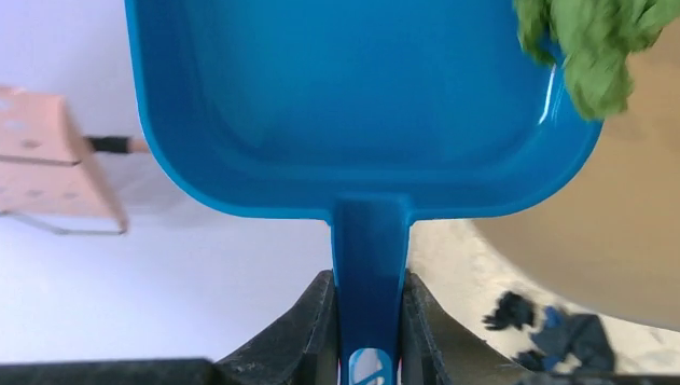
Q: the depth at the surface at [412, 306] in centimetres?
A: 11.2
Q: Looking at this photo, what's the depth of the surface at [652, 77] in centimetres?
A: 24.8
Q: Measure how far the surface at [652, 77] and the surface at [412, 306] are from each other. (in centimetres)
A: 22.6
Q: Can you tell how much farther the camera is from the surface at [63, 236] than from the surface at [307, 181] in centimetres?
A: 63.6
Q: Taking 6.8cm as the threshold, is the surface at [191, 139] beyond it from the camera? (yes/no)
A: Yes
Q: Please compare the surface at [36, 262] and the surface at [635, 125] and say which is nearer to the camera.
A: surface at [635, 125]
